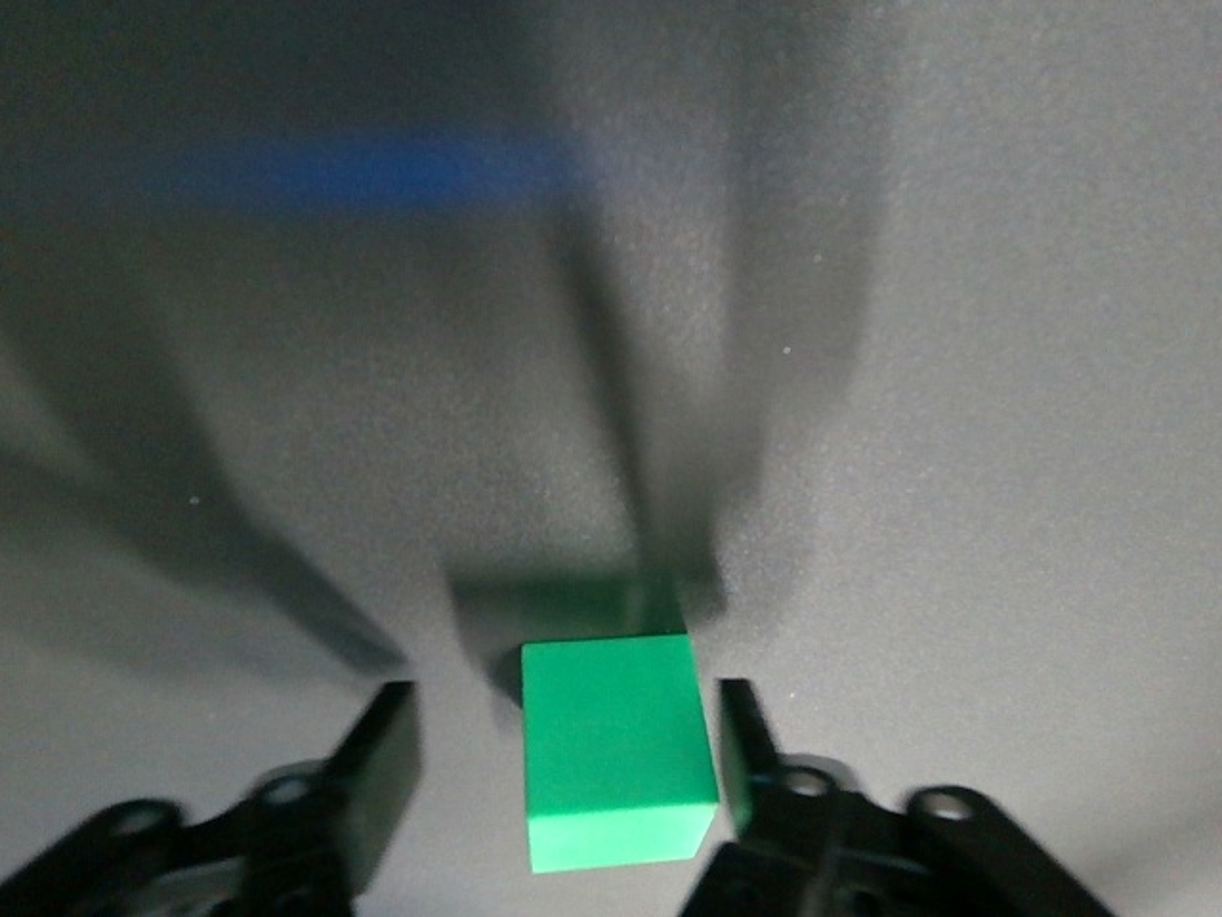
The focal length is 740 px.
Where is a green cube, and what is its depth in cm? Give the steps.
Pixel: (621, 784)
Edge pixels: (611, 640), (625, 863)
Size in the image = sqrt((625 - 611)**2 + (863 - 640)**2) = 223 px
Physical size ~ 4.3 cm
Depth = focal length * physical size / size in the image = 740 * 4.3 / 223 = 14.3 cm
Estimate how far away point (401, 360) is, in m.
0.095
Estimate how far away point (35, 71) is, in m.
0.069
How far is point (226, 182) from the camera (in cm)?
7.8
